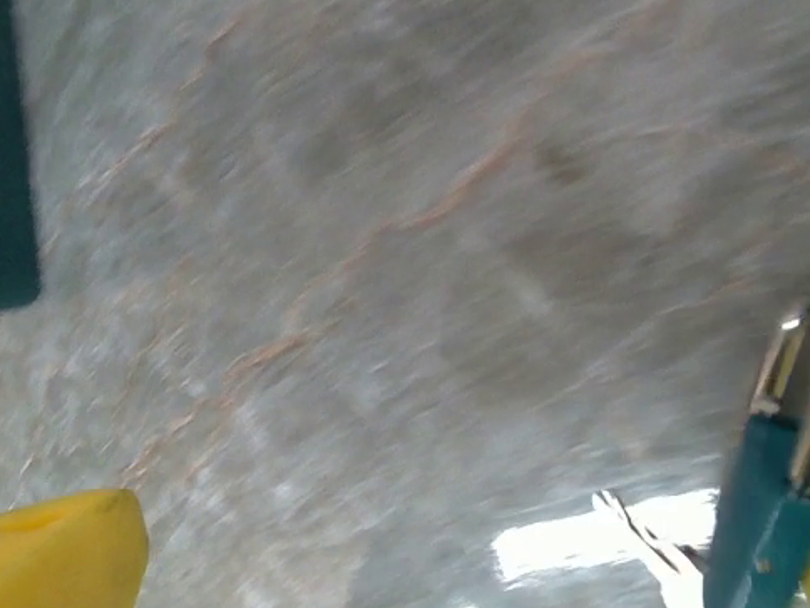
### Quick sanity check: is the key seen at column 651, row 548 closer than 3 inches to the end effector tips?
Yes

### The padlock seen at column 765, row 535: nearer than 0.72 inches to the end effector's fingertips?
No

